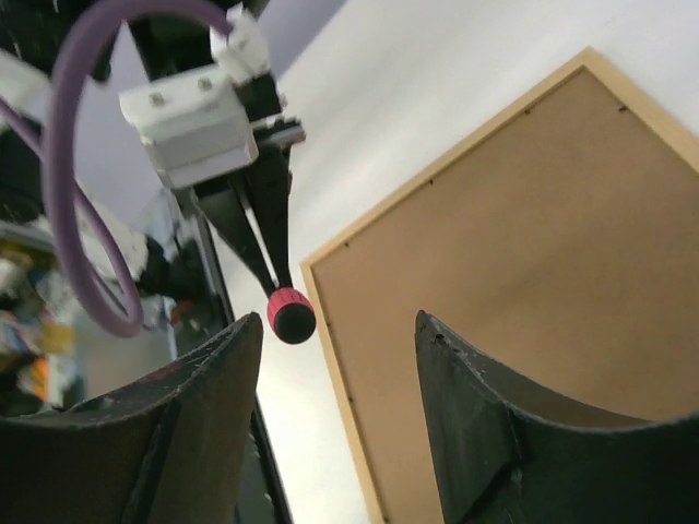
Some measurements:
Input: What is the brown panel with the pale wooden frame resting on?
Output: It is lying on a white surface.
Input: Guess how far the point at (x=511, y=106) is from the lens.
Output: 46.8cm.
Input: Please determine how far apart the board at (x=514, y=229) and the point at (x=59, y=188) are.
Output: 38.8cm.
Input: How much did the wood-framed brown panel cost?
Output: I can't tell its price from a photo.
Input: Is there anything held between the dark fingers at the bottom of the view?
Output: No, the gap between those fingers looks empty.
Input: Please tell me whether the board at (x=514, y=229) or the point at (x=383, y=80) is farther from the camera.
Output: The point at (x=383, y=80).
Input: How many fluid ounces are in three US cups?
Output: Three US cups hold 24 US fluid ounces.
Input: Need the farther of the point at (x=294, y=261) and the point at (x=277, y=127) from the camera.
Output: The point at (x=294, y=261).
